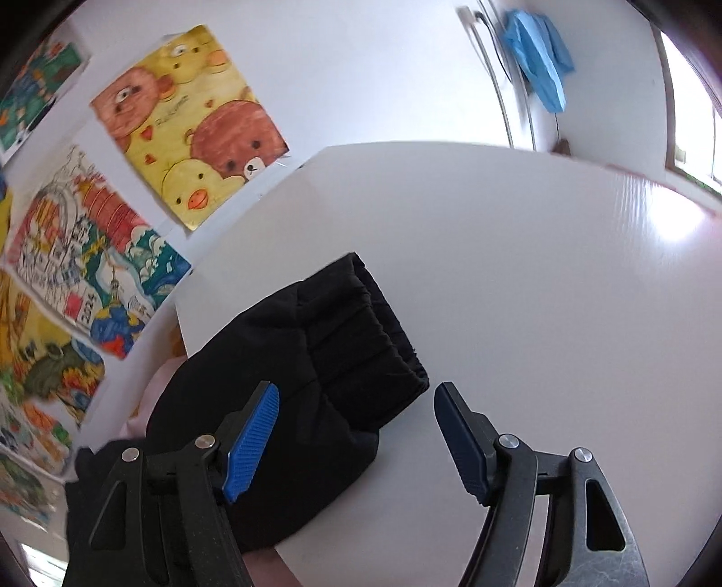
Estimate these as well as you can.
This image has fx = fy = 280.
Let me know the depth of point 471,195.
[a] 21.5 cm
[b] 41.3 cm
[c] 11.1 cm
[a] 21.5 cm
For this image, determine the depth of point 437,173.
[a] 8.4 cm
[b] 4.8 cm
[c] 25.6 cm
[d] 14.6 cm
[c] 25.6 cm
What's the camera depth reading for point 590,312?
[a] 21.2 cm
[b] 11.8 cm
[b] 11.8 cm
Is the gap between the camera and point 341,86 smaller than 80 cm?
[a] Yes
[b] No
[a] Yes
